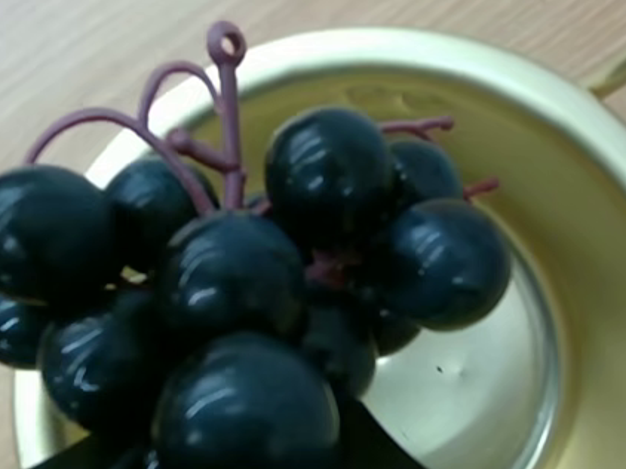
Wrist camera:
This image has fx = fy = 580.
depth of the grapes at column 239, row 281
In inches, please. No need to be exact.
3in
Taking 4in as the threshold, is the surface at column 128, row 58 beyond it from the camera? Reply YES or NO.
YES
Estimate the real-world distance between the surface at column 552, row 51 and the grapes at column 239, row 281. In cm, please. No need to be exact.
17cm
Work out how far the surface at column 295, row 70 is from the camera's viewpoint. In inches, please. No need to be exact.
6in
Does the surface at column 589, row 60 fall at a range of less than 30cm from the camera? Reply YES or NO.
YES
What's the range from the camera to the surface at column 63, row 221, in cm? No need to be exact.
9cm
